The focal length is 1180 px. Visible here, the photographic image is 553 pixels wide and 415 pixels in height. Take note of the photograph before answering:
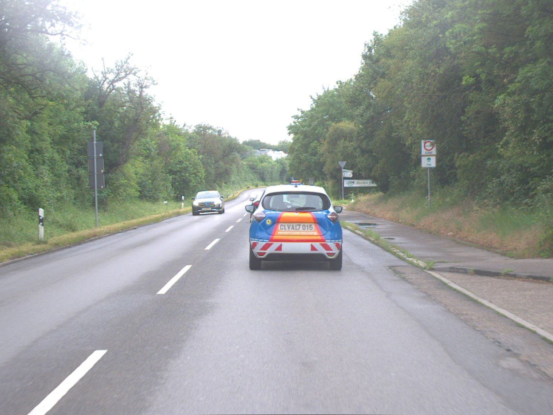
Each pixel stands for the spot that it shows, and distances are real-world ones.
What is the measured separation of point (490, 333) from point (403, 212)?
38107 mm

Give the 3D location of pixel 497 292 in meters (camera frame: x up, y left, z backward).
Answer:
(-1.23, -3.23, -17.30)

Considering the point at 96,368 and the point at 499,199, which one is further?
the point at 499,199

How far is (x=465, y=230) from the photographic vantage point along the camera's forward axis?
109 feet

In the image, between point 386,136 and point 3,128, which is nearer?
point 3,128

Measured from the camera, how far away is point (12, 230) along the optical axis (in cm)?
3846

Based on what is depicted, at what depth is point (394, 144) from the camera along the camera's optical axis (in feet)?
190

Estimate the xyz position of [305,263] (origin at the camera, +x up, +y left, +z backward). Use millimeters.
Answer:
(-980, -513, -20879)

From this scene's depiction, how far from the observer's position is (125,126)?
218 feet

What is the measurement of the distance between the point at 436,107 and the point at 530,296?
847 inches

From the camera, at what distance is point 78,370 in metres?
9.98

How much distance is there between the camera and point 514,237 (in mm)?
26623

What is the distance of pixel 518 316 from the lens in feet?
46.5

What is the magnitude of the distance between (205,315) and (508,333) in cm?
367

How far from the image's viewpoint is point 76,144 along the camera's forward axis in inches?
2311

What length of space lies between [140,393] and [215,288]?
29.8 ft

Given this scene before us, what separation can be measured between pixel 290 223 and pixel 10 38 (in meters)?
17.2

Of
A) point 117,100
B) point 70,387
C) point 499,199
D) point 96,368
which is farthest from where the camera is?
point 117,100

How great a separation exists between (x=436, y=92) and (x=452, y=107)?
0.87 meters

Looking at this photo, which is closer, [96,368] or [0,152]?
[96,368]

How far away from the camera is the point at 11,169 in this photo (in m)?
41.7

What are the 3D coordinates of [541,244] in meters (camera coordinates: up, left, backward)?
(-0.72, -5.16, -22.97)

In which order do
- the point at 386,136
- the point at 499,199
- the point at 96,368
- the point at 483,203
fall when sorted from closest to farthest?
the point at 96,368 → the point at 499,199 → the point at 483,203 → the point at 386,136
